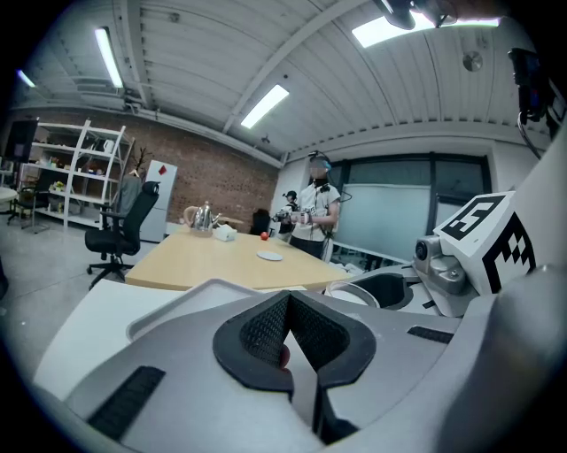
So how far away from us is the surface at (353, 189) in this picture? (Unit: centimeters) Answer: 242.3 cm
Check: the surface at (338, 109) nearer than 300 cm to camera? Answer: Yes
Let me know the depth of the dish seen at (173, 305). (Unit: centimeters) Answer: 17.7 cm
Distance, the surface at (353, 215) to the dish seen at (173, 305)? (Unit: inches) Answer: 104.4 in
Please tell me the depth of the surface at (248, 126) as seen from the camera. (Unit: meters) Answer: 2.034 m
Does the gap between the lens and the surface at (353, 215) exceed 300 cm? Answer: No
